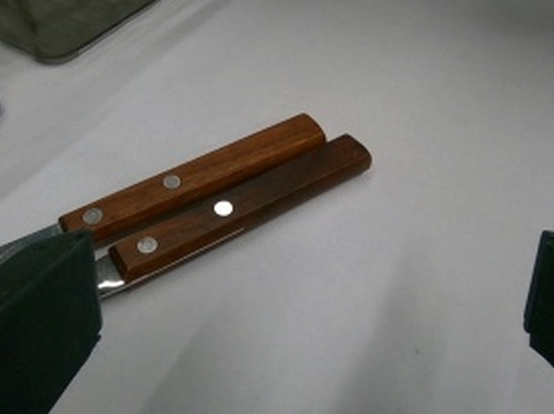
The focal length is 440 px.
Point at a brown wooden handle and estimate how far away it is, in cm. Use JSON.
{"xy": [278, 190], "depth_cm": 15.0}
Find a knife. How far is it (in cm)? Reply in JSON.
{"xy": [110, 217], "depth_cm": 13.7}
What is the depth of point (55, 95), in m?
0.18
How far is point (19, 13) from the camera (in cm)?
17.6
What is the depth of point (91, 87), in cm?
18.6
